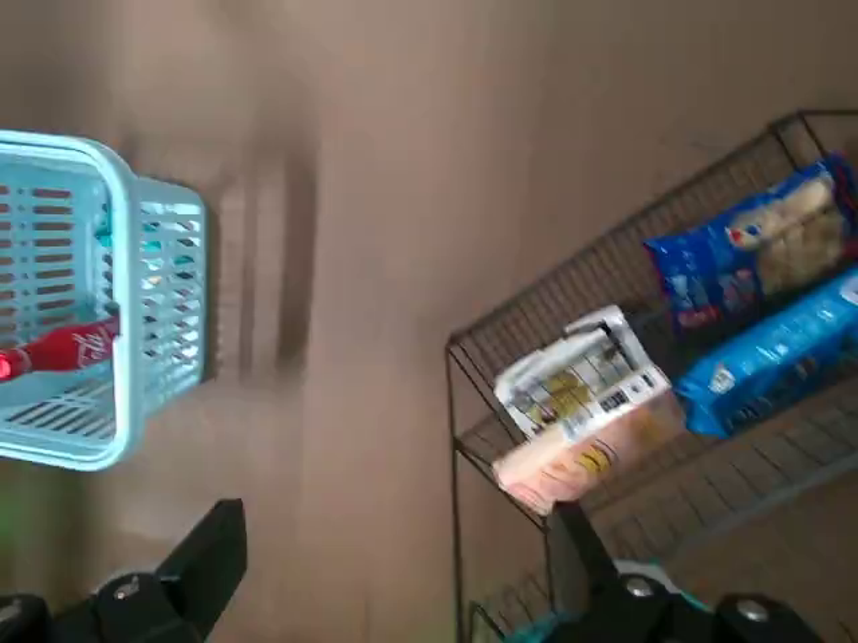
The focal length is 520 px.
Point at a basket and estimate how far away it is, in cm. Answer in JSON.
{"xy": [67, 190], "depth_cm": 62.5}
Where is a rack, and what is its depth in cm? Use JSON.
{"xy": [650, 512], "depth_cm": 61.4}
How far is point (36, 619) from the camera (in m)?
0.091
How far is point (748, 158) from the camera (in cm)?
52.6
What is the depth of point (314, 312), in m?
0.638
